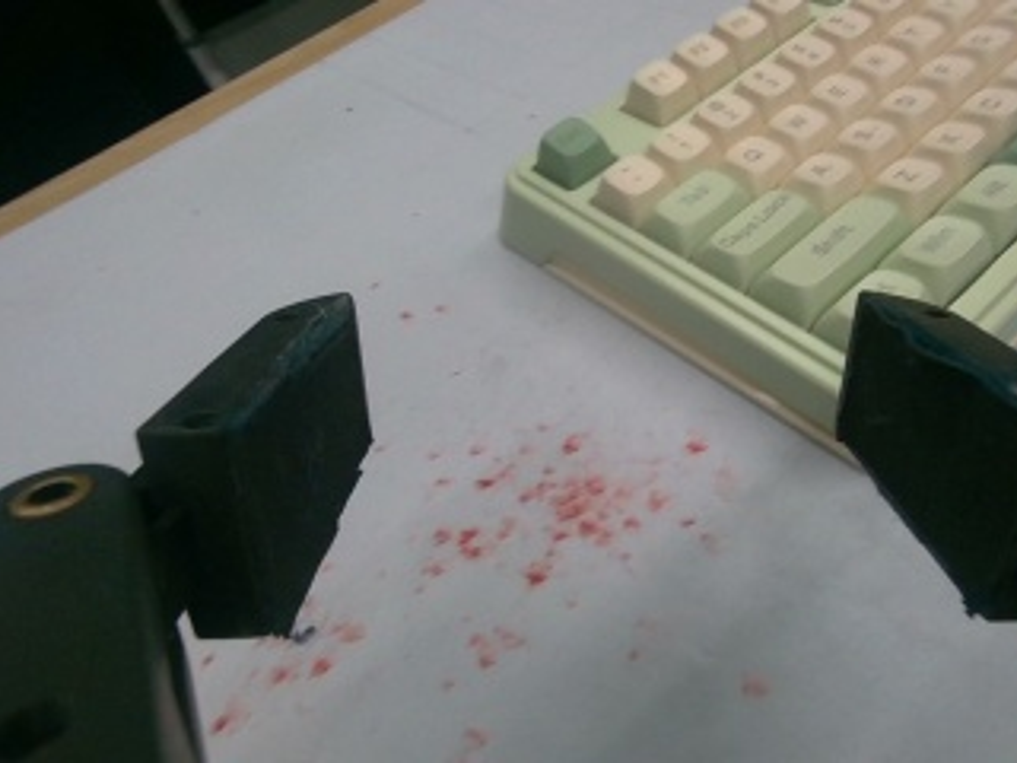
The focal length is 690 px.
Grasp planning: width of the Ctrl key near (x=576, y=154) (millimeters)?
19mm

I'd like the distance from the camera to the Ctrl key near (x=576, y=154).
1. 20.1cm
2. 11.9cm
1.

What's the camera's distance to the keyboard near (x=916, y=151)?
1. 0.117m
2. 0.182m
2.

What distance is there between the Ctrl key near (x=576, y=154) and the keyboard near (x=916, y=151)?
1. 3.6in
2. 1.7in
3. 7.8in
1.

